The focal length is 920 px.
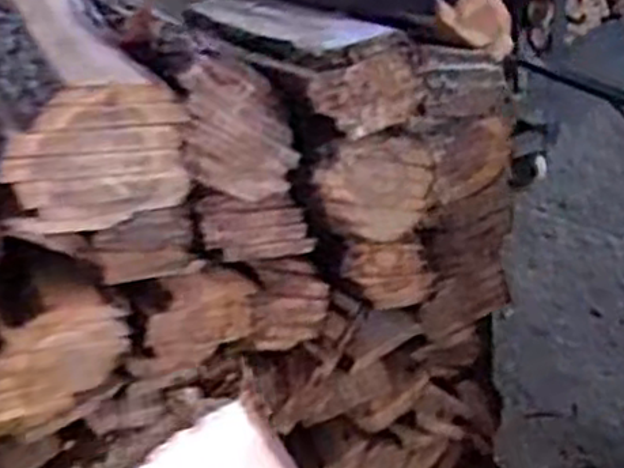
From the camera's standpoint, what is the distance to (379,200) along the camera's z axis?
3.343ft

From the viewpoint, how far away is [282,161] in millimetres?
949

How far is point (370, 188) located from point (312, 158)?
0.077 meters

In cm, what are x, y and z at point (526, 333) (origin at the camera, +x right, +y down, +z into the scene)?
(55.1, 25.6, 234.5)

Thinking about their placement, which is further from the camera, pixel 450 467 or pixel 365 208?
pixel 450 467

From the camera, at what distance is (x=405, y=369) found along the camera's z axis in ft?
3.876

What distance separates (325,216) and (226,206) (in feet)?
0.356

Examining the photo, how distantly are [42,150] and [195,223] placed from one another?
0.218 meters

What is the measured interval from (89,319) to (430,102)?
432 mm

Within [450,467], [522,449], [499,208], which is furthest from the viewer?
[522,449]

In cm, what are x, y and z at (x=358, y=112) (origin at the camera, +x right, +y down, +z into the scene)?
(4.7, -12.3, 92.5)

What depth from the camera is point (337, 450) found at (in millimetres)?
1165

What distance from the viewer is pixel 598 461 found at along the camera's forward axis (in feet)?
6.669

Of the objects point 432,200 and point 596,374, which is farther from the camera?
point 596,374

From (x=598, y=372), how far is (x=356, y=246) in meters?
1.392

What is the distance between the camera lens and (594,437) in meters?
2.081

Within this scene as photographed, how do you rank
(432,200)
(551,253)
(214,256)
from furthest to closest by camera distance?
(551,253) → (432,200) → (214,256)

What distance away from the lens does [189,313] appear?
3.104ft

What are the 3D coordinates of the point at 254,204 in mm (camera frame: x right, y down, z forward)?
(-60, -31, 976)

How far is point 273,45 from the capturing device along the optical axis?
1011 mm

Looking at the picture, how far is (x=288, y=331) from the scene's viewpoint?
1086mm

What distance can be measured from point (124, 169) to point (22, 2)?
0.333 metres
